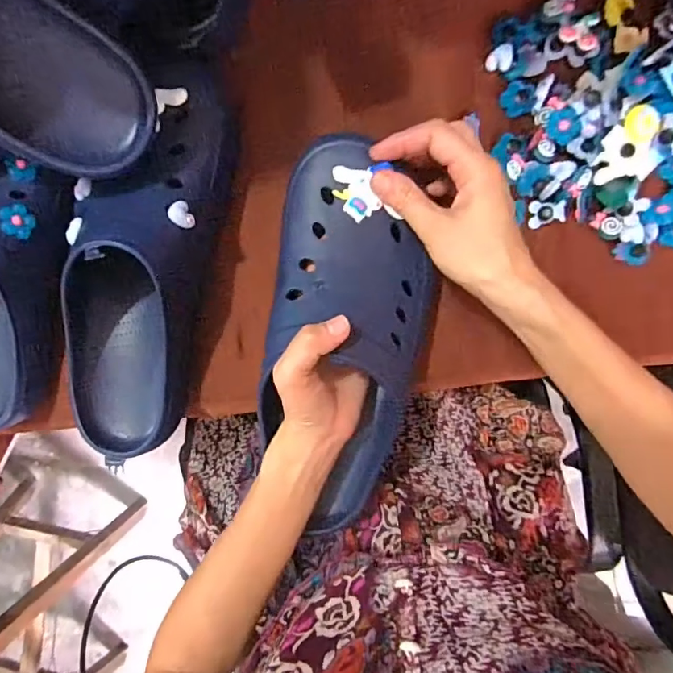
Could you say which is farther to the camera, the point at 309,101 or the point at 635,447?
the point at 309,101

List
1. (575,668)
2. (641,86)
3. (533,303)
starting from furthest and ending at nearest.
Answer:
1. (641,86)
2. (533,303)
3. (575,668)

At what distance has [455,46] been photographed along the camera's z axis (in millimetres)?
431

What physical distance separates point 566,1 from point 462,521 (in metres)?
0.415

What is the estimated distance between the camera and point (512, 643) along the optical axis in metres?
0.290

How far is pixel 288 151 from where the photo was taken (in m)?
0.429

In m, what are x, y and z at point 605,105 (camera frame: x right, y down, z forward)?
(0.191, -0.164, 0.406)

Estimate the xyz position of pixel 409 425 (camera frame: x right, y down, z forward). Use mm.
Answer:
(72, 95, 525)

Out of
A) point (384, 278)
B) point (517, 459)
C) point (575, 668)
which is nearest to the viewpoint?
point (575, 668)

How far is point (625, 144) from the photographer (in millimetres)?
397

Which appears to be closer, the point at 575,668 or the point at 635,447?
the point at 575,668

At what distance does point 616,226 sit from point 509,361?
0.126m

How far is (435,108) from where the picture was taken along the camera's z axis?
428mm

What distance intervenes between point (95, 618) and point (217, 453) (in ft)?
3.061

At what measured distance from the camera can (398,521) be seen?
439 mm

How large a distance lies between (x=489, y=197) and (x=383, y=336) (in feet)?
0.353

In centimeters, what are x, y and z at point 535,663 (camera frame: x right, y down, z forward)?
(10.8, 18.0, 27.3)

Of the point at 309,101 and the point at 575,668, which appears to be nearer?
the point at 575,668

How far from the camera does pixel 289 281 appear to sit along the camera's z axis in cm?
35.9

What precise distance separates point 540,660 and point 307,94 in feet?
1.393

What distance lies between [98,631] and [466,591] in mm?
1158

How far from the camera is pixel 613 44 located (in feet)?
1.374

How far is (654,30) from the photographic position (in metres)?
0.420
